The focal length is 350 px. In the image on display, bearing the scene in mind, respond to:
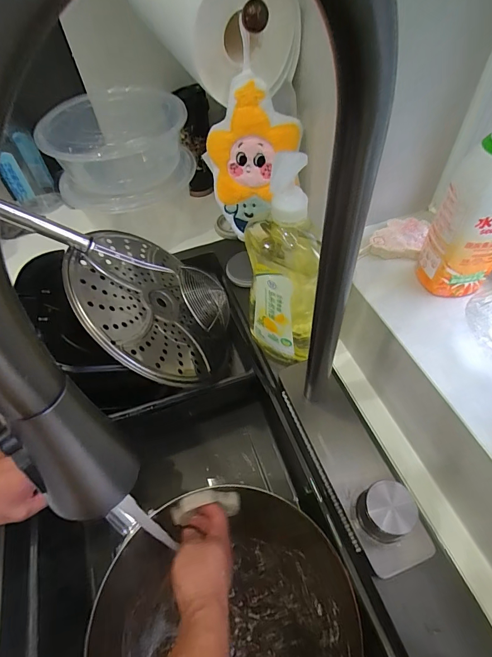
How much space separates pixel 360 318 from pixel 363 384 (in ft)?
0.293

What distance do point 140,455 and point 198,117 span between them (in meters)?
0.637

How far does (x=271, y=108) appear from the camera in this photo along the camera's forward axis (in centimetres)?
37.6

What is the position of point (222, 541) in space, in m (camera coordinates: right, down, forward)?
(-0.028, 0.249, 0.412)

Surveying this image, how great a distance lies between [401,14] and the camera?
1.015ft

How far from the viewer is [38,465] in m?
0.164

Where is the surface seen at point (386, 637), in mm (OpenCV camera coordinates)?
(145, 317, 362)

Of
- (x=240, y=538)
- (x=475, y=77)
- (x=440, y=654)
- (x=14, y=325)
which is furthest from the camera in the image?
(x=240, y=538)

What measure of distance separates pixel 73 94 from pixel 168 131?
178 mm

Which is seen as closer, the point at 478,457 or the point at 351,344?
the point at 478,457

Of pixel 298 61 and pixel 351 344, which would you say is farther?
pixel 351 344

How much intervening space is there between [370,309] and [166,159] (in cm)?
42.1

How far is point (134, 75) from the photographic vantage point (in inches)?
23.25

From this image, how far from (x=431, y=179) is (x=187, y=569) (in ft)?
1.849

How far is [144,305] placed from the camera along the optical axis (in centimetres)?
50.6

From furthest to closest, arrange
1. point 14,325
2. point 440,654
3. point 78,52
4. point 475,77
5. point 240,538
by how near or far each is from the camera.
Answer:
point 78,52 > point 240,538 > point 475,77 > point 440,654 > point 14,325

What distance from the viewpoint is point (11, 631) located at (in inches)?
13.87

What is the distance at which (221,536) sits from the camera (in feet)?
1.379

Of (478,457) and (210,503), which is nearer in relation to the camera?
(478,457)

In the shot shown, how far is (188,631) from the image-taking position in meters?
0.320

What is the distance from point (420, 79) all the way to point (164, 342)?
433 millimetres

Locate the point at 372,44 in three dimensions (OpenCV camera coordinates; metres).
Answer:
(0.053, -0.120, 0.149)

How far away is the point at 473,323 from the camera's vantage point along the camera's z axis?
367mm
